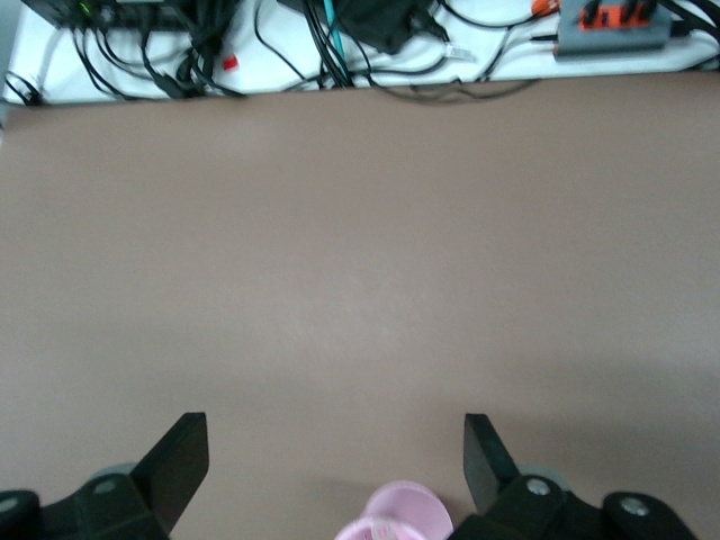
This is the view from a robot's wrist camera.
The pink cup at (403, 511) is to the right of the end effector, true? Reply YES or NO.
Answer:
YES
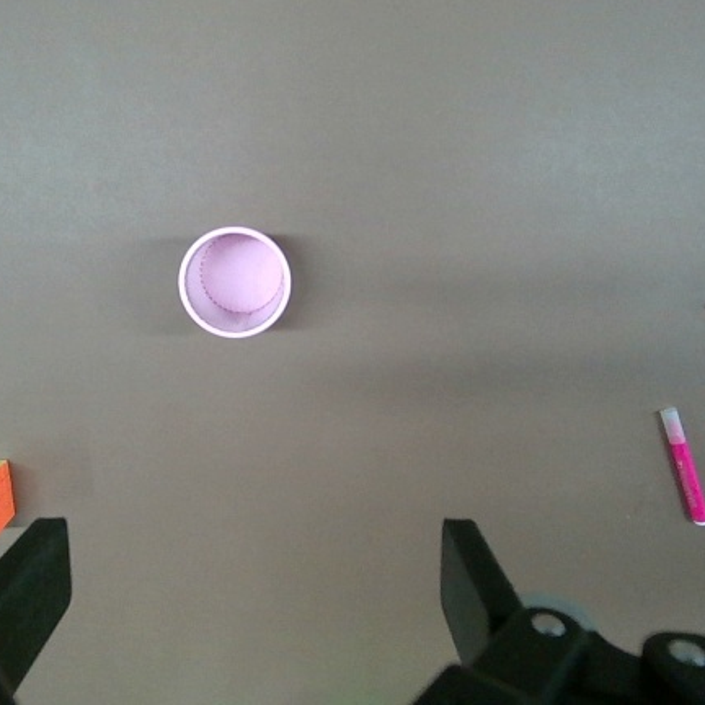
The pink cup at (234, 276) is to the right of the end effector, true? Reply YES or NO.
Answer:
NO
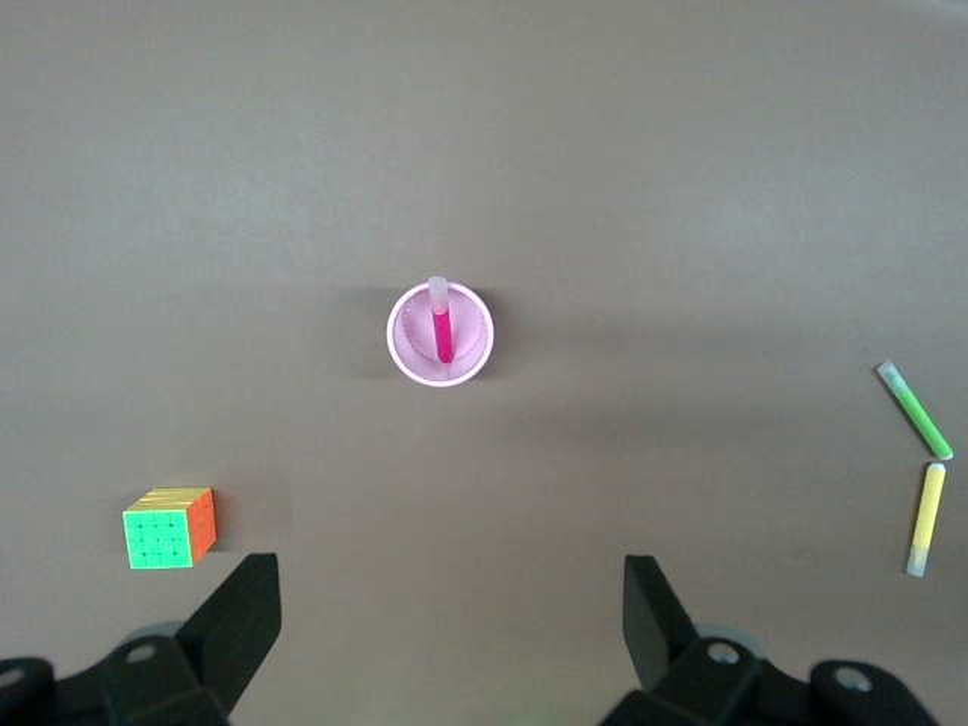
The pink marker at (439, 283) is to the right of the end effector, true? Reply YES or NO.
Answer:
NO
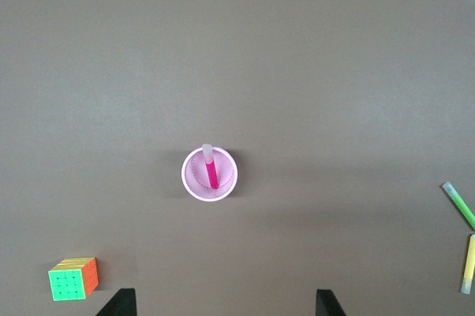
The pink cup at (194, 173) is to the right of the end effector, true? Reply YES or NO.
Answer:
NO
